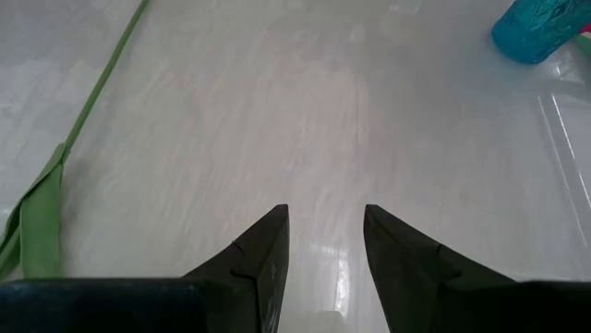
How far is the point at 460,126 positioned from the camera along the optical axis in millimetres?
262

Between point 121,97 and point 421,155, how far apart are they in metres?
0.237

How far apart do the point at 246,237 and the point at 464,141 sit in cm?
24.2

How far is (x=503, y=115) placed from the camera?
0.276 meters

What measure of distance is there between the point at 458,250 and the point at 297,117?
0.509ft

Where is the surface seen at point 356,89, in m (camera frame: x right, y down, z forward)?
(0.050, -0.069, 0.262)

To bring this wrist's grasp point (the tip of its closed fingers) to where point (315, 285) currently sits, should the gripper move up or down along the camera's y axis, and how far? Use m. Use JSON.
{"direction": "down", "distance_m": 0.055}

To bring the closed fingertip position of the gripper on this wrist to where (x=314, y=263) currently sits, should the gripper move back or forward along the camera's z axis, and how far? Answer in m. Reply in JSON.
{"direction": "forward", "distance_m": 0.083}

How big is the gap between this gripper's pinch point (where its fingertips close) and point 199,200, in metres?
0.116

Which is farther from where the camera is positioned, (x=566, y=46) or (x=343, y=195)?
(x=566, y=46)

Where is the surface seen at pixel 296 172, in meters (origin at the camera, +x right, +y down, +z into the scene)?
(-0.002, 0.003, 0.218)

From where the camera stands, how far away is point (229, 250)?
6.9cm

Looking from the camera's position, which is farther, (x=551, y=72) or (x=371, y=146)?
(x=551, y=72)

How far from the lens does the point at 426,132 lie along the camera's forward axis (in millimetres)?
253

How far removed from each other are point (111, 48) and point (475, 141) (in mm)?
315

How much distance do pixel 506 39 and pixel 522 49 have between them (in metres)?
0.019

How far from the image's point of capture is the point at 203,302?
0.034 meters

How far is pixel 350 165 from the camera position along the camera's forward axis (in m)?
0.228

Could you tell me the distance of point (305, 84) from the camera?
25.5 cm

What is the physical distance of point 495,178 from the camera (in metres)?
0.245

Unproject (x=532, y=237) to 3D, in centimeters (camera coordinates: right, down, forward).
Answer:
(17.9, 5.3, 22.7)

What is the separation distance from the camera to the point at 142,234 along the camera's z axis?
0.180 m

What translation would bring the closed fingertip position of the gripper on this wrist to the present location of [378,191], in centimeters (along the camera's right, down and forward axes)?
(4.8, -0.1, 11.3)

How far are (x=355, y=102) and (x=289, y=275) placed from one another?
151 millimetres
